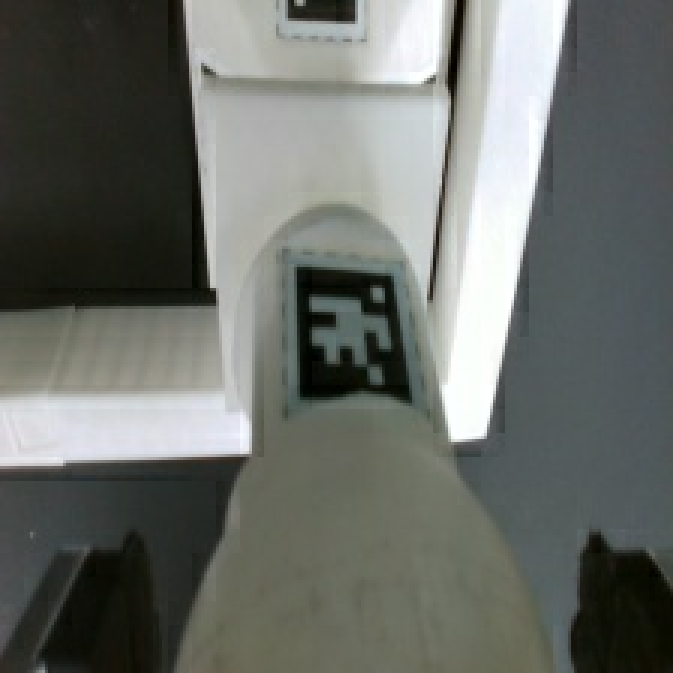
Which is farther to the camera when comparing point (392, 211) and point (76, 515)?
point (76, 515)

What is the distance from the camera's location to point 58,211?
0.605 ft

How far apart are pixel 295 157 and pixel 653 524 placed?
0.259 metres

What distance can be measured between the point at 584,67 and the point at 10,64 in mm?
204

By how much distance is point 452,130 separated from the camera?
0.169m

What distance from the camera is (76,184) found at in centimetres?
18.1

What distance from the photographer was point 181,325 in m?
0.198

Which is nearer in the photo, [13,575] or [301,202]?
[301,202]

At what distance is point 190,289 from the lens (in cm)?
20.1

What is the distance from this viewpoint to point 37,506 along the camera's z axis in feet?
0.796

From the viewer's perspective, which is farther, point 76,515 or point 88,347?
point 76,515

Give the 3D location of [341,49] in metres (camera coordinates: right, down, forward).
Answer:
(0.000, -0.051, 0.153)

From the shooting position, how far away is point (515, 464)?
0.829 ft

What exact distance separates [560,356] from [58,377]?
217mm

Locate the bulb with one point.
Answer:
(350, 452)

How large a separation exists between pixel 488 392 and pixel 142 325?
0.142 meters

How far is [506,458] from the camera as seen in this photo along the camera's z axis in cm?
25.0

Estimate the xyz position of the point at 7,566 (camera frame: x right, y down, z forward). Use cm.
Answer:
(-18.1, 7.2, 25.7)
